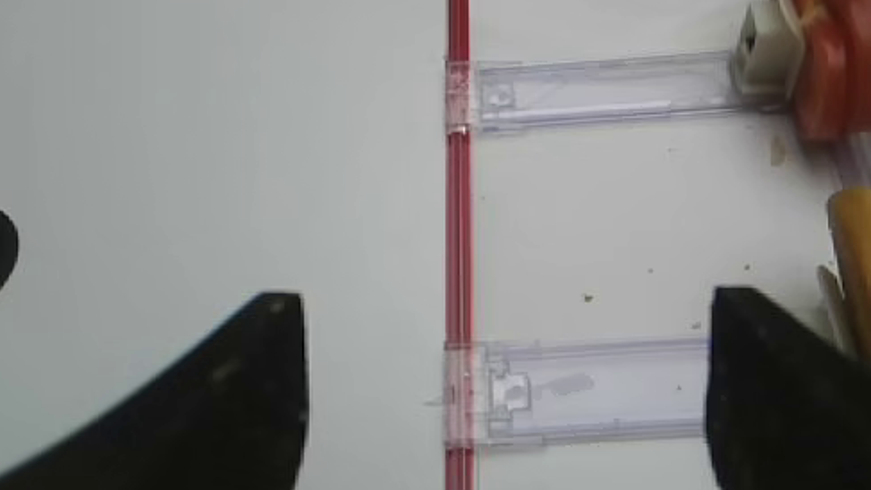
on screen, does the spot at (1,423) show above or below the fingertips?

Below

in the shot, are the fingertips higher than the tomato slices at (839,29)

No

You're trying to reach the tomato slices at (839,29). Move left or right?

Right

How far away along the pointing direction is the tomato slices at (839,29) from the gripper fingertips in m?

0.182 meters

